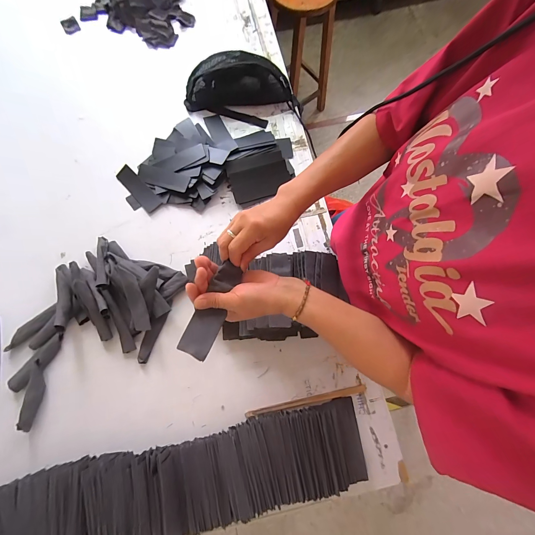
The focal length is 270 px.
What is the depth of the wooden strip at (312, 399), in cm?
60.2
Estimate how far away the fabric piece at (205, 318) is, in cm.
38.1
